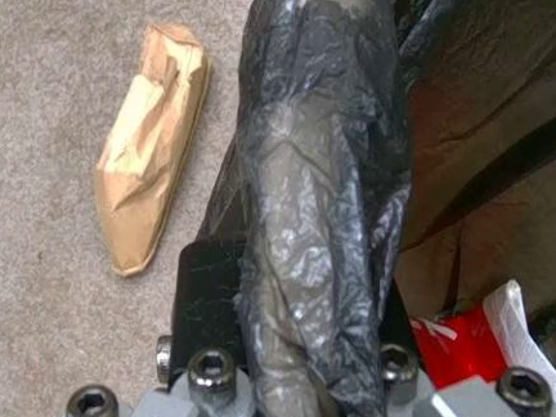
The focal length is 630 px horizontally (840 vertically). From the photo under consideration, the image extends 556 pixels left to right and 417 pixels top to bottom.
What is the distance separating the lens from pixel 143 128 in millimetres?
565

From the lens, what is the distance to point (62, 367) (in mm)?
532

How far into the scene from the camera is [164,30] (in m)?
0.619

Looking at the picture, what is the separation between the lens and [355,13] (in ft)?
0.429

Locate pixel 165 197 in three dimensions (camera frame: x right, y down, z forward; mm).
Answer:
(-103, -8, 575)

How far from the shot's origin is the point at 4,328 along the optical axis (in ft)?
1.796

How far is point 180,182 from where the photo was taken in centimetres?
61.5

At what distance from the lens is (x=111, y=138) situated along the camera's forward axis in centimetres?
55.9

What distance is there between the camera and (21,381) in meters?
0.525

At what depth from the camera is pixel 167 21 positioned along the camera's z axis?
71.9cm
